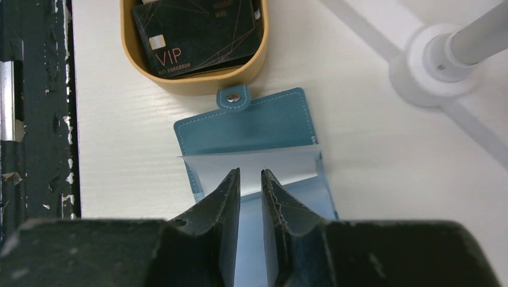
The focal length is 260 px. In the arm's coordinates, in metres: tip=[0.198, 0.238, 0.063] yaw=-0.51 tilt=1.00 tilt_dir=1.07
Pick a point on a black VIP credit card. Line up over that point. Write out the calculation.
Black VIP credit card: at (200, 34)
Where the gripper would land: (251, 173)
Offset right in the image ~ -0.037 m
Offset up in the image ~ 0.103 m
Image right, in the arm's axes = (cos(yaw), sin(yaw)) = (cos(-0.51), sin(-0.51)) = (0.873, -0.488)
Image up, in the arm's axes = (-sin(yaw), cos(yaw)) = (0.488, 0.873)
Move = offset right * image right + offset up * image up = -0.037 * (0.873, -0.488) + 0.103 * (0.488, 0.873) = (0.018, 0.108) m
Goal = tip + move = (0.198, 0.238) + (0.018, 0.108) = (0.216, 0.346) m
Distance to move = sqrt(0.018**2 + 0.108**2) = 0.109 m
Lined up to begin with (within 0.02 m)? 0.109 >= 0.02, so no
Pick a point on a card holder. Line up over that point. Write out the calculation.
Card holder: at (254, 136)
Where the gripper would land: (251, 173)
Offset right in the image ~ 0.003 m
Offset up in the image ~ 0.028 m
Image right, in the arm's axes = (cos(yaw), sin(yaw)) = (cos(-0.51), sin(-0.51)) = (0.873, -0.488)
Image up, in the arm's axes = (-sin(yaw), cos(yaw)) = (0.488, 0.873)
Move = offset right * image right + offset up * image up = 0.003 * (0.873, -0.488) + 0.028 * (0.488, 0.873) = (0.016, 0.023) m
Goal = tip + move = (0.198, 0.238) + (0.016, 0.023) = (0.214, 0.261) m
Distance to move = sqrt(0.016**2 + 0.023**2) = 0.028 m
Lined up to begin with (within 0.02 m)? 0.028 >= 0.02, so no
